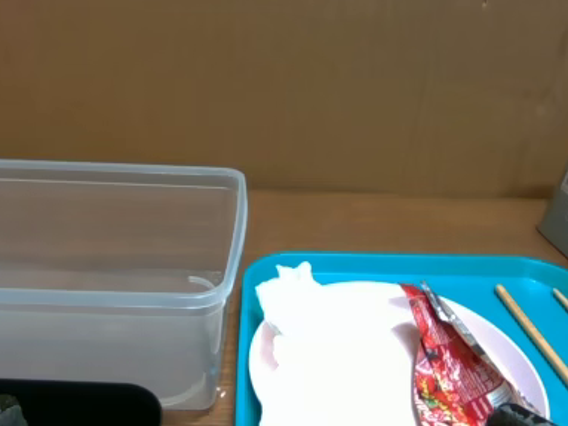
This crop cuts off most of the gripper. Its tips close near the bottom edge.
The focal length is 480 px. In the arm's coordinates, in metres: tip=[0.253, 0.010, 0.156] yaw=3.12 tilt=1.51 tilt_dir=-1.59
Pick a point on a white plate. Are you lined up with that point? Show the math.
White plate: pixel (377, 385)
Going straight down, the gripper lands: below the image
Offset right in the image ≈ 0.085 m
Offset up in the image ≈ 0.168 m
Image right, in the arm's axes = (cos(yaw), sin(yaw)) = (cos(3.12), sin(3.12)) = (-1.000, 0.022)
Image up, in the arm's axes = (-sin(yaw), cos(yaw)) = (-0.022, -1.000)
Move = offset right × image right + offset up × image up = 0.085 × (-1.000, 0.022) + 0.168 × (-0.022, -1.000) = (-0.089, -0.166) m
Target = tip + move = (0.253, 0.010) + (-0.089, -0.166) = (0.164, -0.156) m
Length of the move = √((-0.089)² + (-0.166)²) = 0.188 m
Lined up (within 0.02 m)? 0.188 ≥ 0.02, so no
